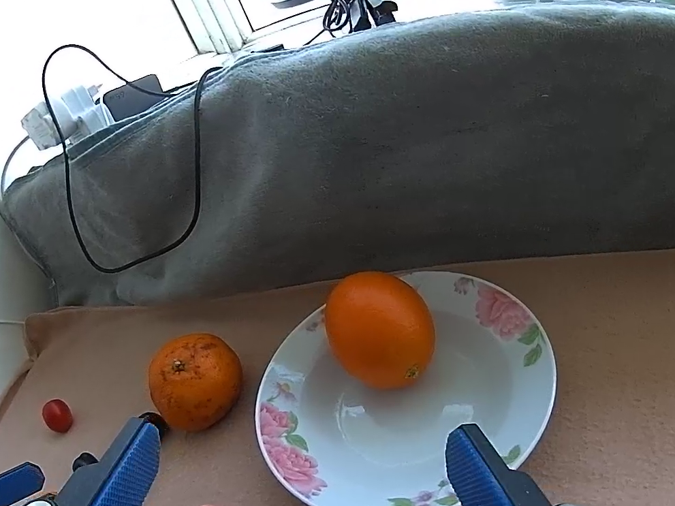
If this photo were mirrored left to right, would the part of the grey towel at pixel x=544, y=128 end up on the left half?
Yes
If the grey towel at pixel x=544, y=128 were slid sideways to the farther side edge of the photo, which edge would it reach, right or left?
Left
